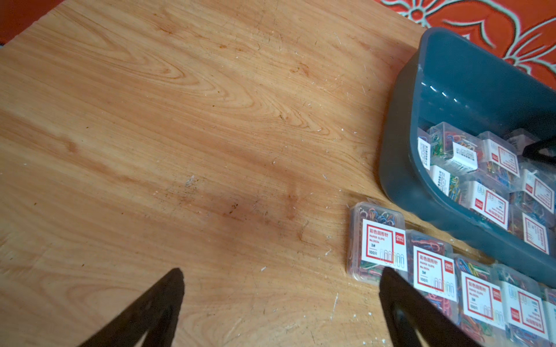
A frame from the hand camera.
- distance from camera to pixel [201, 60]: 9.4in
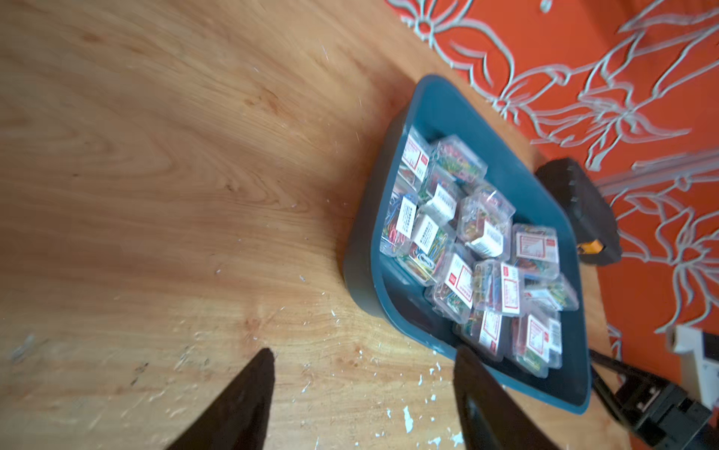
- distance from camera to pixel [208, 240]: 6.9in
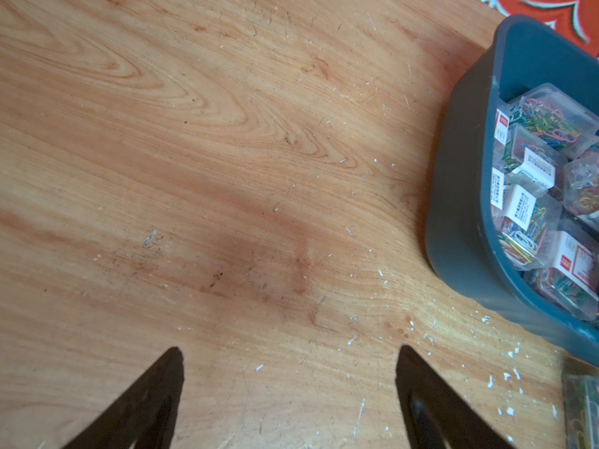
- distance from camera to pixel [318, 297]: 7.1in
